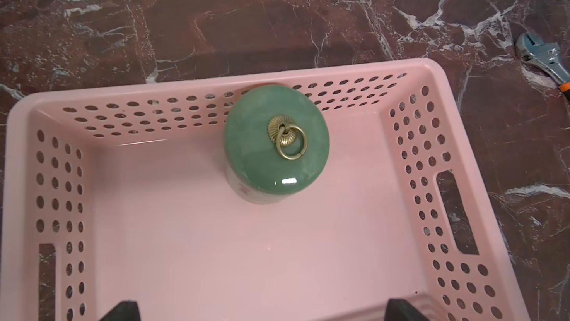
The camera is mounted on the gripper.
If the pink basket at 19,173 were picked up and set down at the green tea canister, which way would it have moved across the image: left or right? right
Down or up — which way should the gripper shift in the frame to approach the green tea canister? up
